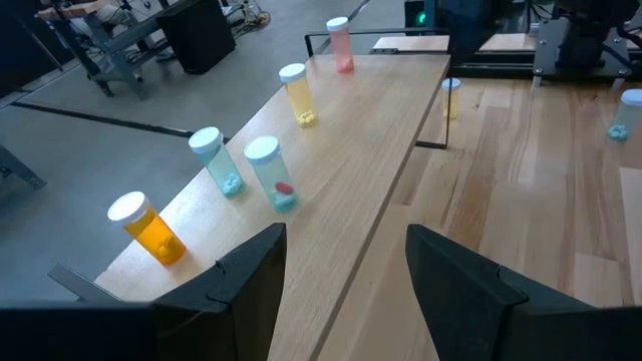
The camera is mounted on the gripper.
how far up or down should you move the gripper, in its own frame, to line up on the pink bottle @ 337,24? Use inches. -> 4.0 in up
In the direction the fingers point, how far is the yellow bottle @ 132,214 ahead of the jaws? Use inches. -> about 4.0 in
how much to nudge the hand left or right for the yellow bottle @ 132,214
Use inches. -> 5.5 in to the left
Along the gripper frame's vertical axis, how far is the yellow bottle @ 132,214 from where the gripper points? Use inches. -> 1.5 in down
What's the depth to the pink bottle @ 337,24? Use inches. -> about 15.1 in
